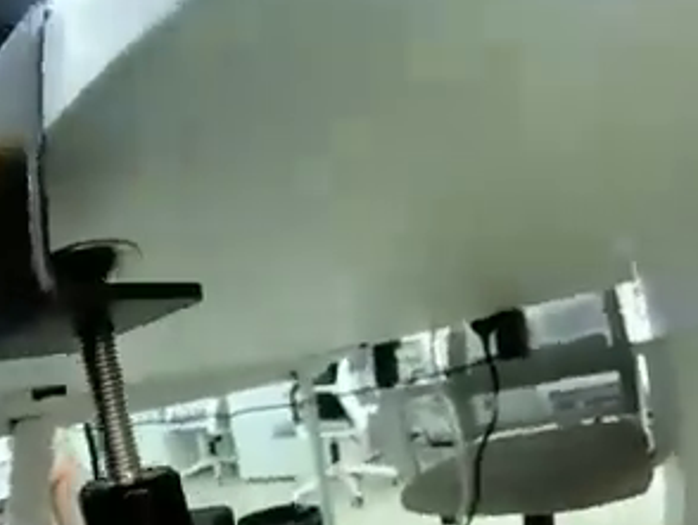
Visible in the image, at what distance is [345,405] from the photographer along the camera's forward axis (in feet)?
7.980

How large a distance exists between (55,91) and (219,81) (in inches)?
0.96

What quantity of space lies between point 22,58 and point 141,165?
0.096 ft

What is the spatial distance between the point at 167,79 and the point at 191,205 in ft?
0.144

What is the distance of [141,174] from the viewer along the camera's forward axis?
0.272 ft

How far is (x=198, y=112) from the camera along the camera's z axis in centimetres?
7.0

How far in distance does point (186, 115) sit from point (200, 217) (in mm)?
42

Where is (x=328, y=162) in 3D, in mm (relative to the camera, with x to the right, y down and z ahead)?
(-4, -20, 99)

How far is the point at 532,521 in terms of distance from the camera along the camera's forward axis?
910mm

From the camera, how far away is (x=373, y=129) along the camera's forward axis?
0.292 feet

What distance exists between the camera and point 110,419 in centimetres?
8.2

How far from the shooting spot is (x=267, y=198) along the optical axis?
0.108 m

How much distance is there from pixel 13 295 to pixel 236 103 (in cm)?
4.4

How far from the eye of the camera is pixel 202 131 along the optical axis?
2.98 inches

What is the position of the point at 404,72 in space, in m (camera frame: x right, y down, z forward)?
(0.009, -0.029, 0.073)

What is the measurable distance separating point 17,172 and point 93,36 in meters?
0.023

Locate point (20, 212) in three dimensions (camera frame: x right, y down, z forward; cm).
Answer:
(-4.6, -0.9, 6.0)

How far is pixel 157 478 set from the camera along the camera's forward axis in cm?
8.2
